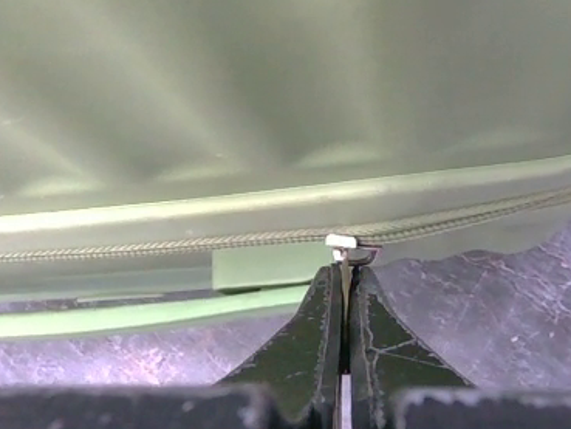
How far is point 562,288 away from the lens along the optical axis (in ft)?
0.818

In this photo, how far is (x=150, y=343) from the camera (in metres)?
0.291

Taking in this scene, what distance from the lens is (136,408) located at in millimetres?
35

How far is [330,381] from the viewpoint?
81 millimetres

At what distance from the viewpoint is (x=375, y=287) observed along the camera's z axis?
0.406 feet

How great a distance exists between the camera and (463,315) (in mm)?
258

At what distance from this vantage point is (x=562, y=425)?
0.104 ft

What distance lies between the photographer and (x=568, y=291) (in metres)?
0.249

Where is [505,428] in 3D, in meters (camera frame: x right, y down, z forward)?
(0.012, 0.012, 0.032)

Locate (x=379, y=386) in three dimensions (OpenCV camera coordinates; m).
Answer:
(0.012, 0.022, 0.076)

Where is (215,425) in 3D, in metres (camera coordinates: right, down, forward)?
(-0.004, 0.012, 0.034)

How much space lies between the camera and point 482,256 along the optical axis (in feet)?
0.854
